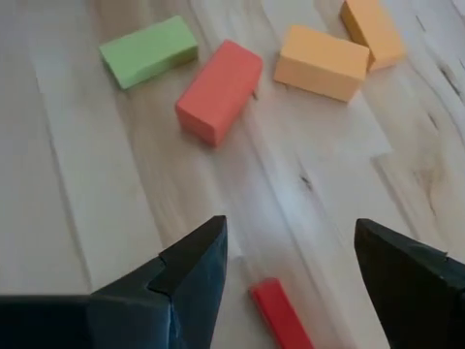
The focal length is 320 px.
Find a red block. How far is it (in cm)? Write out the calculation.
Position in the image: (212, 102)
Edge pixels: (192, 133), (245, 49)
Apparent span = √((245 - 192)² + (133 - 49)²) = 99 px
Real span ≈ 6.5 cm
Distance = focal length × real span / apparent span = 320 × 6.5 / 99 = 21.0 cm
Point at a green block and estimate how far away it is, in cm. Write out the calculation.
Position in the image: (156, 48)
Edge pixels: (110, 68), (191, 33)
Apparent span = √((191 - 110)² + (68 - 33)²) = 88 px
Real span ≈ 6.0 cm
Distance = focal length × real span / apparent span = 320 × 6.0 / 88 = 21.8 cm
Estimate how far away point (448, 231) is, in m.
0.22
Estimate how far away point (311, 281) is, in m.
0.20
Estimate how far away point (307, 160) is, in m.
0.22
